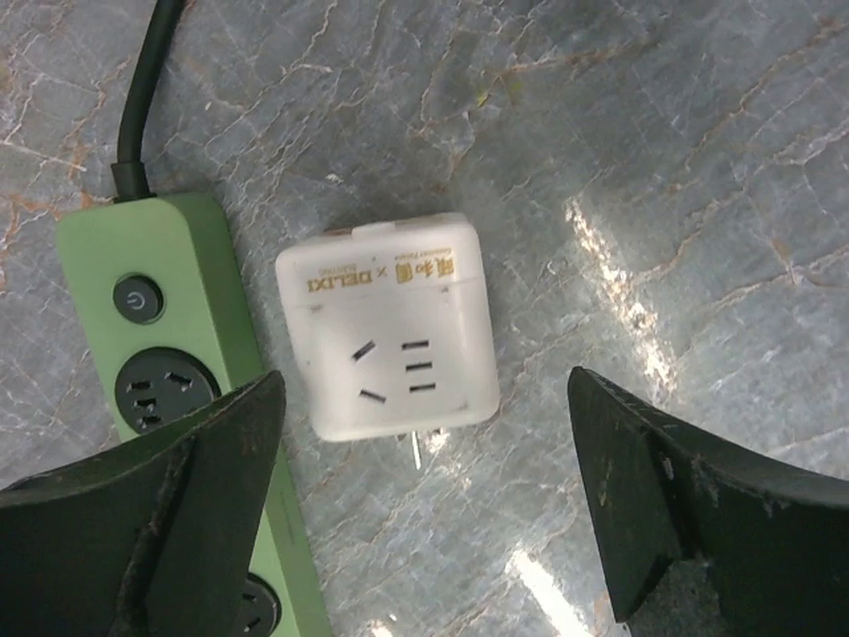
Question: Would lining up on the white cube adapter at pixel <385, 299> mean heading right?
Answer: No.

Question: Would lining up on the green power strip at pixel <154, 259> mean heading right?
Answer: No.

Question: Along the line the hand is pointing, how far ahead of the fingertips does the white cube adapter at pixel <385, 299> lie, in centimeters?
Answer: 1.2cm.

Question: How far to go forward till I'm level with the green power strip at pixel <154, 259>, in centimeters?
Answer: 4.0cm.

